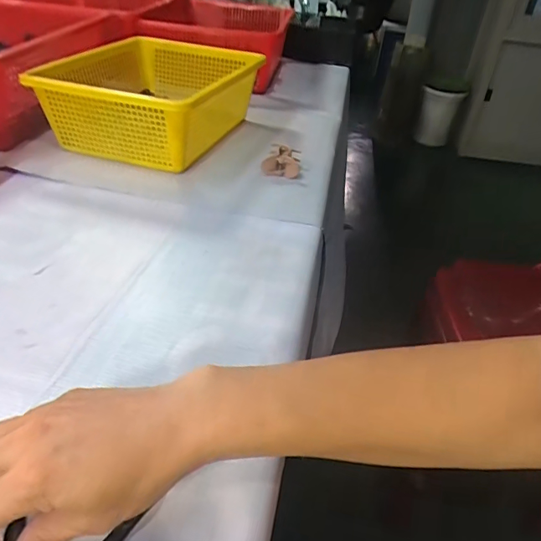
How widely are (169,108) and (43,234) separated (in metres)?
0.198

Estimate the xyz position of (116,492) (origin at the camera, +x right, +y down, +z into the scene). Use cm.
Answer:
(-7.0, 10.1, 21.3)

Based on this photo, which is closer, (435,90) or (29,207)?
(29,207)

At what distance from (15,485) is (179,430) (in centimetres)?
7.4

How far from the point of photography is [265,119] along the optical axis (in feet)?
2.601

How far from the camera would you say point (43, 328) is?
0.375 m

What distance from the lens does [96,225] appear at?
0.502 m

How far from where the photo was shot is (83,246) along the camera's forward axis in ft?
1.541

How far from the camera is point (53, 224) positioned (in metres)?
0.499

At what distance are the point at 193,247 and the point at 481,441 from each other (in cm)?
32.3

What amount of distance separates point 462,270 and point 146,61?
69.9cm

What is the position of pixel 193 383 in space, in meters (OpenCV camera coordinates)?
(-0.041, 0.060, 0.247)

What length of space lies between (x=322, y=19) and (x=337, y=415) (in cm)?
110.6

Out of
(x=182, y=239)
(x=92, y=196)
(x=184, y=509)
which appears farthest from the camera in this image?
(x=92, y=196)

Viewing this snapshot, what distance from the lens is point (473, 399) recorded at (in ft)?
0.834

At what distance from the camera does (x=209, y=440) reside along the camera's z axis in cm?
22.9

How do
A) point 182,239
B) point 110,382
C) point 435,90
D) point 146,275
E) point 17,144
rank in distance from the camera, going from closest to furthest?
point 110,382, point 146,275, point 182,239, point 17,144, point 435,90

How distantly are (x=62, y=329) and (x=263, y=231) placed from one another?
0.756ft

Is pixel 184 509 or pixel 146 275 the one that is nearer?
pixel 184 509

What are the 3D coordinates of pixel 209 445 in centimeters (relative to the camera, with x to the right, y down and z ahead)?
(-3.0, 8.6, 22.9)

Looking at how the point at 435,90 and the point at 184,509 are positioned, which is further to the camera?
the point at 435,90

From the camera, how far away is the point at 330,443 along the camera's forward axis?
0.832ft

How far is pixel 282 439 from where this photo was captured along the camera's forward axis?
0.801ft
